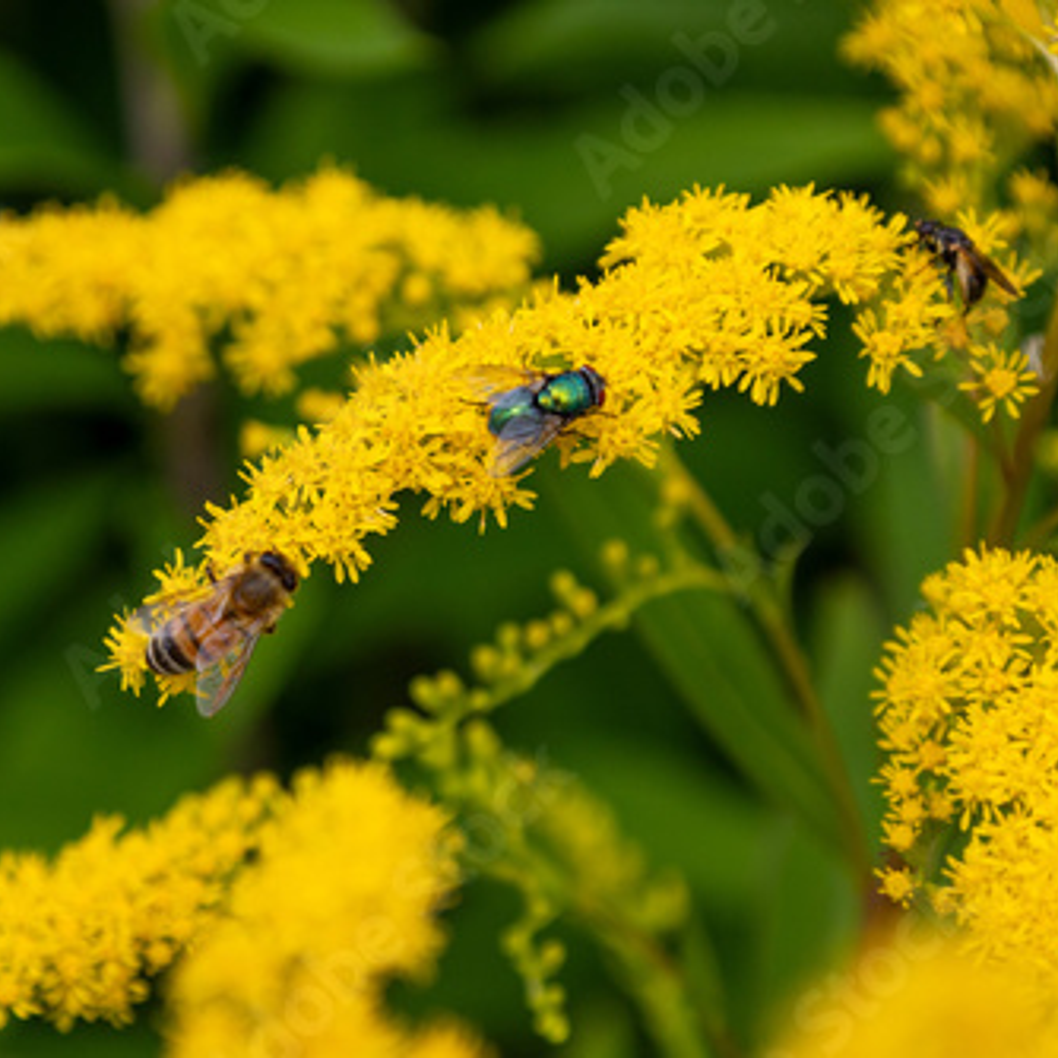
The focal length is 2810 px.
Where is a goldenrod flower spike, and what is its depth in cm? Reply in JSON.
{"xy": [616, 327], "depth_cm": 18.8}
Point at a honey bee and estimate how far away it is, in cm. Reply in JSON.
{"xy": [220, 625], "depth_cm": 20.1}
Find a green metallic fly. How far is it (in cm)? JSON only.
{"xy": [533, 410], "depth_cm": 18.9}
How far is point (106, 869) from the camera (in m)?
0.206
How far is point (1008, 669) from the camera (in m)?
0.195
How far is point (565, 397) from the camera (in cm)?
18.9
